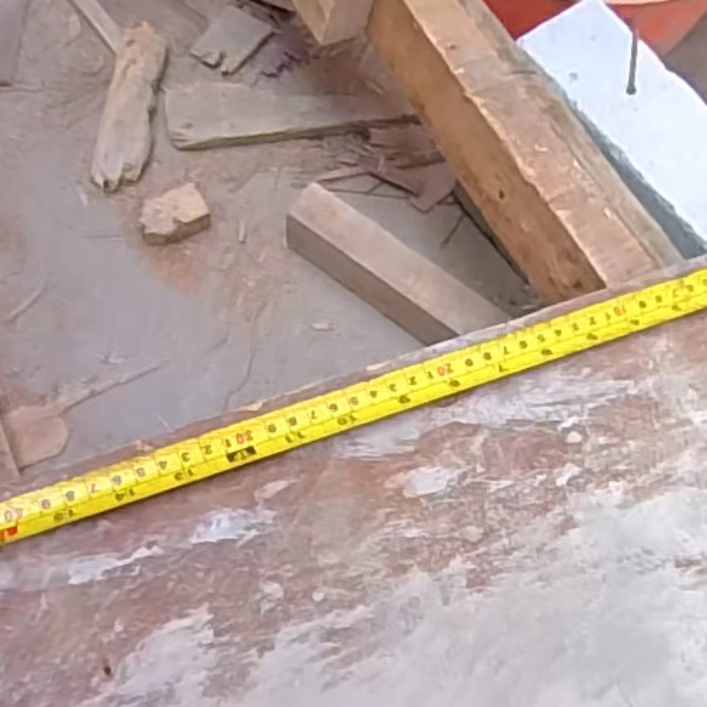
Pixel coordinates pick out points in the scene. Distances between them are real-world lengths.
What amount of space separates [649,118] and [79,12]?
0.527 meters

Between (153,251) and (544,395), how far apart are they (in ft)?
1.339

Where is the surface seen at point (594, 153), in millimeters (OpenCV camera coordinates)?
(138, -116, 475)

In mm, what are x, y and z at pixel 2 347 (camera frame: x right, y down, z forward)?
(-291, -5, 647)

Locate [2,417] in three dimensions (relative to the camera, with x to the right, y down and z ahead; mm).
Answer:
(-276, 50, 616)

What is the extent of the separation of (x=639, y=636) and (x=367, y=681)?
0.113m

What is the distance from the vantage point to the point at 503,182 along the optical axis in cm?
48.4

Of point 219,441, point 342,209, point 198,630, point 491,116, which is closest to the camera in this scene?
point 198,630

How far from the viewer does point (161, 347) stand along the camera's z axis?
664 mm

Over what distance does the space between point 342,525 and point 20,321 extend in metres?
0.426

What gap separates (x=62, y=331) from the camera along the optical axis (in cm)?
65.8

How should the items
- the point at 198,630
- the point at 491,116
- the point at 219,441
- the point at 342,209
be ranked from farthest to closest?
the point at 342,209 > the point at 491,116 > the point at 219,441 > the point at 198,630

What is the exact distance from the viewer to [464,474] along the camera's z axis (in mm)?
364

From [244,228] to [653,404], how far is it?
408 mm

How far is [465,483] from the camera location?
362 mm

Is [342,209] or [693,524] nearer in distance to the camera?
[693,524]

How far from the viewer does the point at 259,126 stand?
70.7 cm

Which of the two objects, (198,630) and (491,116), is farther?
(491,116)

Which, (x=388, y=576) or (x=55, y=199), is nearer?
(x=388, y=576)

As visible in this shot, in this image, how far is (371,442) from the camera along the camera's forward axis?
36.5cm

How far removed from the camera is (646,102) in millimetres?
522

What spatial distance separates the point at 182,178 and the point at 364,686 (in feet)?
1.670

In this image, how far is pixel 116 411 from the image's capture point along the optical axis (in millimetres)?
637
